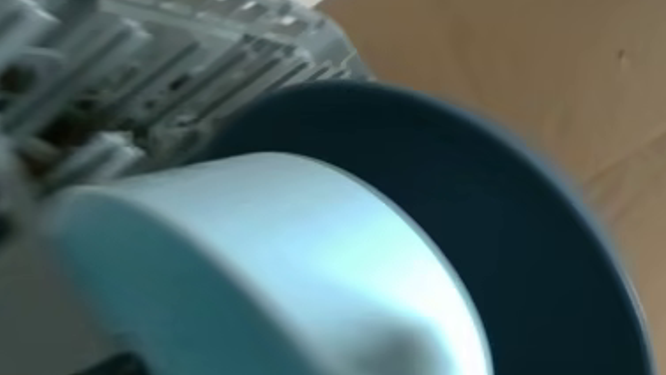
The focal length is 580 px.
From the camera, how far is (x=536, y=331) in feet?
0.60

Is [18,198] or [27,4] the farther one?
[27,4]

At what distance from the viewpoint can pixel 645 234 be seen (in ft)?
2.38

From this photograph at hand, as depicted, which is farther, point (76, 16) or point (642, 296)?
point (642, 296)

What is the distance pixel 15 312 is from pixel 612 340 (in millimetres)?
167

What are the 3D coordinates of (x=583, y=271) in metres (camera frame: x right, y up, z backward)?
(0.079, -0.026, -0.171)

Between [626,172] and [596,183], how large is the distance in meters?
0.04

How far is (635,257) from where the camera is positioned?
73.7cm

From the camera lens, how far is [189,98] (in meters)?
0.43

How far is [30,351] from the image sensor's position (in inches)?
6.08

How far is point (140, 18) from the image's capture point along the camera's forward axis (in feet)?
1.11

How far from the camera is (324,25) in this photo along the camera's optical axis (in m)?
0.58

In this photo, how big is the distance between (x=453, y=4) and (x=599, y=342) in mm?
663

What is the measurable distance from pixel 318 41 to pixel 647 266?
532mm

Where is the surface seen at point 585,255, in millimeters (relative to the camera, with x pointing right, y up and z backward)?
(79, -21, -170)

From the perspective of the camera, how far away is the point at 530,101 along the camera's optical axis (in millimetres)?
745

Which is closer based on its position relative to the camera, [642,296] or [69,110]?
[69,110]

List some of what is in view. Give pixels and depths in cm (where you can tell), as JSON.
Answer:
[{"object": "plate", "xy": [573, 289], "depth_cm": 17.4}, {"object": "bowl", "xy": [292, 326]}]
